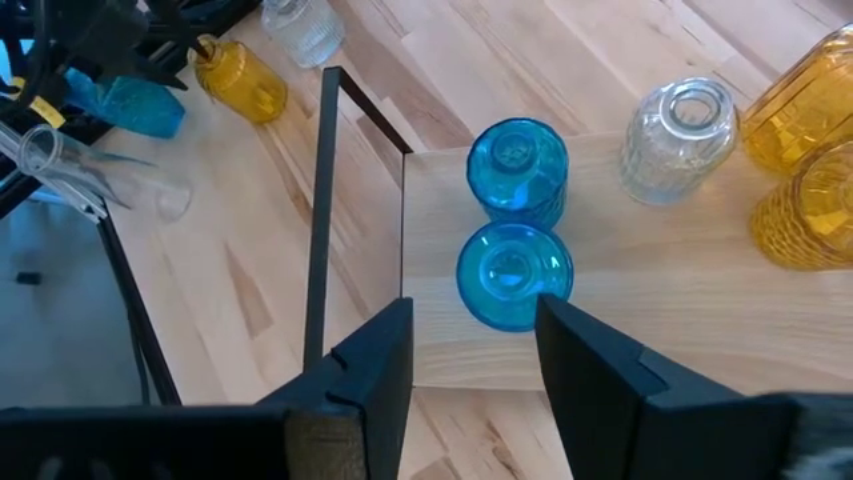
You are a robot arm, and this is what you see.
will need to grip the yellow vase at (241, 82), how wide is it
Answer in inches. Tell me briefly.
Around 2.2 in across.

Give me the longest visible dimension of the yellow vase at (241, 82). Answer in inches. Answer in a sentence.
I'd guess 3.5 in.

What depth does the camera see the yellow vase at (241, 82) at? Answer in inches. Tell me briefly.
Somewhere near 16.5 in.

